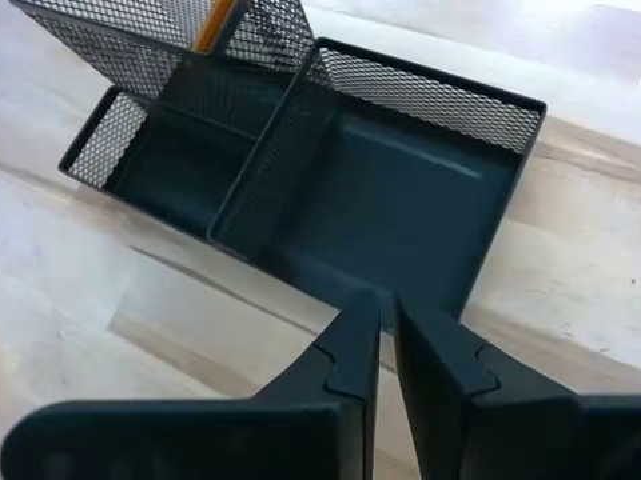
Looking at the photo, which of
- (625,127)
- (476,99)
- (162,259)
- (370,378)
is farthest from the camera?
(162,259)

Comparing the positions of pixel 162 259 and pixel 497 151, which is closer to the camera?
pixel 497 151

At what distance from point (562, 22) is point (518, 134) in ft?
0.287

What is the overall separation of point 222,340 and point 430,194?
0.417ft

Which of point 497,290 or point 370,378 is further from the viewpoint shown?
point 497,290

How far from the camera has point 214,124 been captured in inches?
9.65

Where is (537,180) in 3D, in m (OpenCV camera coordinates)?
(0.105, -0.029, 0.202)

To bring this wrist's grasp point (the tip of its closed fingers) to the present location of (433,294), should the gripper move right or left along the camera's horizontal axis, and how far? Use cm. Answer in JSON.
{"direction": "right", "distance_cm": 3.4}

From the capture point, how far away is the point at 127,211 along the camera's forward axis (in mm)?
255

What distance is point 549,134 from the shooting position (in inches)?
8.14

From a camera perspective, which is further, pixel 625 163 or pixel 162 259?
pixel 162 259

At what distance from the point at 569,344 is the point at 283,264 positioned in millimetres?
137

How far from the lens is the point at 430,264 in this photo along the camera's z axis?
0.670 ft

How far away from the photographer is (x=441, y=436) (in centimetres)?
6.9

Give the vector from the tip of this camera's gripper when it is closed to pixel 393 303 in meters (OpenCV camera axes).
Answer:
(0.016, 0.012, 0.095)

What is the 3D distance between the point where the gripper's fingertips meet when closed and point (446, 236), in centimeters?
10.8

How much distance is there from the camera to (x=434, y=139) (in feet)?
0.722

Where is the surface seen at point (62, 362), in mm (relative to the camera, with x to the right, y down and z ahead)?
(-136, 65, 239)

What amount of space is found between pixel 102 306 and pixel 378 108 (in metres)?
0.183

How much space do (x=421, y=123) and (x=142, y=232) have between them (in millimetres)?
164

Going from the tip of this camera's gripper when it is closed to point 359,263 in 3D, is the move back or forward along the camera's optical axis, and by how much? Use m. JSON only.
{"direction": "forward", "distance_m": 0.105}

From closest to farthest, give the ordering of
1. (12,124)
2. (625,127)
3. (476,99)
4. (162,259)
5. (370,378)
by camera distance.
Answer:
1. (370,378)
2. (476,99)
3. (625,127)
4. (162,259)
5. (12,124)

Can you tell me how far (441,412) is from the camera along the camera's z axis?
6.8 centimetres

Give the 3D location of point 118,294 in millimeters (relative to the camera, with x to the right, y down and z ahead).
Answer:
(-109, 29, 242)

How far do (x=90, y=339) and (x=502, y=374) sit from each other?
0.764 feet

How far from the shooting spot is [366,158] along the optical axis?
22.7 cm

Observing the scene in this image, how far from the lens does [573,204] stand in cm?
19.5
